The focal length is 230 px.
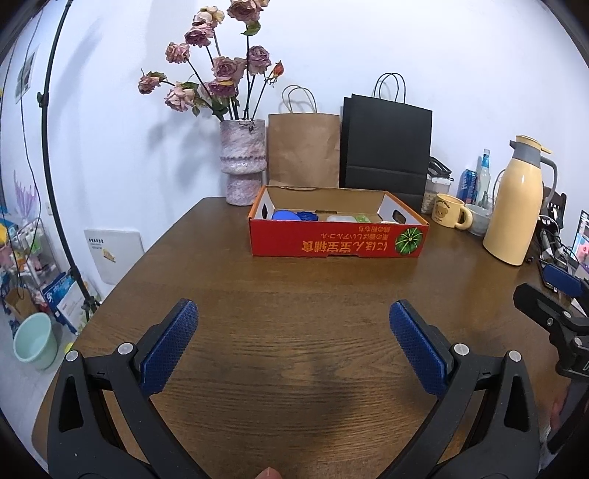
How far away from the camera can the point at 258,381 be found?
183 millimetres

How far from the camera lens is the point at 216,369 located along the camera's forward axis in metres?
0.191

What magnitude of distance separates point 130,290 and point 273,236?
0.830 feet

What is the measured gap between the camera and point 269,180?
2.160ft

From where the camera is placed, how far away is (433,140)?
0.620m

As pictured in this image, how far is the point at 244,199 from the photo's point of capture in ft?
2.014

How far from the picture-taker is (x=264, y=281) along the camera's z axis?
32.8cm

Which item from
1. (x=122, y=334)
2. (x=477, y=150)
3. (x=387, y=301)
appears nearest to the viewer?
(x=122, y=334)

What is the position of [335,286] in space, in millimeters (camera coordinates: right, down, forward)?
(63, 77, 323)

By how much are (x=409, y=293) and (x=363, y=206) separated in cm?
32.4

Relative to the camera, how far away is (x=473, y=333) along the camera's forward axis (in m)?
0.213

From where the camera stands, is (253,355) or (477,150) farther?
(477,150)

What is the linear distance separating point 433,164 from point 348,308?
1.757 feet

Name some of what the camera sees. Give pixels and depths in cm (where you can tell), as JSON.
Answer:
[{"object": "green packet", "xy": [363, 219]}, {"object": "clear plastic container", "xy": [340, 217]}, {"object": "blue round lid", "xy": [286, 214]}, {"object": "brown paper bag", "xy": [303, 147], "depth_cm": 59.6}, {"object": "red cardboard box", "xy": [339, 241], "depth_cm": 37.5}, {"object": "dark blue cap", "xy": [307, 216]}]

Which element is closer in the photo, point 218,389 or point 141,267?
point 218,389

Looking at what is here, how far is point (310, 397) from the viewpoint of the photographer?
0.554 feet

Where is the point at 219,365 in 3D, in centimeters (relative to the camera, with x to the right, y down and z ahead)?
(-7.5, 13.5, 19.5)

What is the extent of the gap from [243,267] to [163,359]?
295 millimetres
